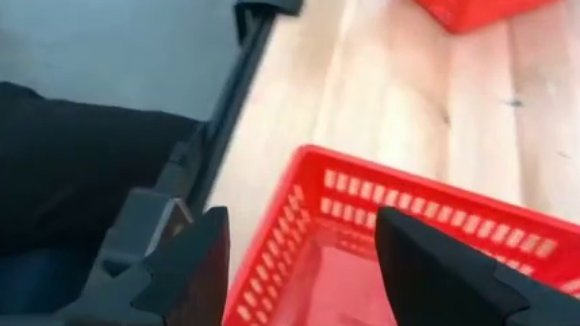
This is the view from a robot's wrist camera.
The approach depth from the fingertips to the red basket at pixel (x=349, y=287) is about 0.107 m.
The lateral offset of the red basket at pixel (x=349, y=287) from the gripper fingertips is 0.036 m to the right.
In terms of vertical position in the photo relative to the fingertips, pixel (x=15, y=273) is further down.
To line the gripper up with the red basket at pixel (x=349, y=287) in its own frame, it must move 0.104 m down.
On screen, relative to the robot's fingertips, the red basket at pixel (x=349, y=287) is lower.
